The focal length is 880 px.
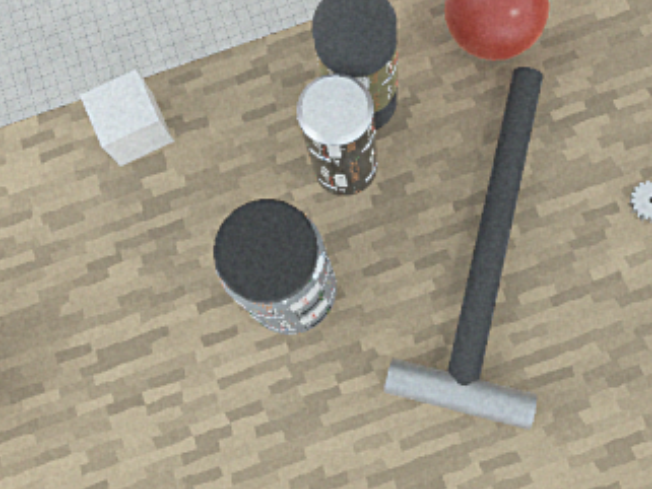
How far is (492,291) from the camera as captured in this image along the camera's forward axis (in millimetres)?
675

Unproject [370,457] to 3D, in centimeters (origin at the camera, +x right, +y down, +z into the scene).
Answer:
(3.4, 16.0, 67.7)

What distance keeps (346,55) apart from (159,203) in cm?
22.7

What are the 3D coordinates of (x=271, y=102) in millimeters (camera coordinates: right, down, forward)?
(-47, -122, 749)

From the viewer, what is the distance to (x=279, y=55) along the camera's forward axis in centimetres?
75.8

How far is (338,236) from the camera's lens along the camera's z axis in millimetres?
718

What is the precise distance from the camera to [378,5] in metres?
0.574

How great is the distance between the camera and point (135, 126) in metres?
0.700

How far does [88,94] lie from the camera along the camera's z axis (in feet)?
2.327

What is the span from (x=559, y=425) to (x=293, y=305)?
23.7cm

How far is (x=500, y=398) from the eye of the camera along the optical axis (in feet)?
2.144

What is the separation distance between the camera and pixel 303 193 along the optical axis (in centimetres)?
72.8
